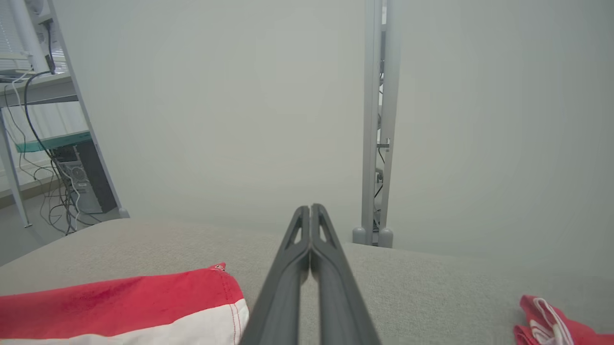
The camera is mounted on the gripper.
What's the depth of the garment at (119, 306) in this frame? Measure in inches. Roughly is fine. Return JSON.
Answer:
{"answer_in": 9}
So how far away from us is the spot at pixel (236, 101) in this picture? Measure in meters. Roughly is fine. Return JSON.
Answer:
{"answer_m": 0.67}
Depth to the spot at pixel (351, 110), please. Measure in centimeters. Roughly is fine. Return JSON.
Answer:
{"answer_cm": 59}
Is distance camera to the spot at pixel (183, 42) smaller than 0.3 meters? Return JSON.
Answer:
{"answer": false}
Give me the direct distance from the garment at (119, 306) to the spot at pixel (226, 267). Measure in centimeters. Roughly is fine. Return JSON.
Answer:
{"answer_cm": 15}
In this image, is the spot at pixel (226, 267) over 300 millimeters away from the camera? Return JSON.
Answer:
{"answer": true}
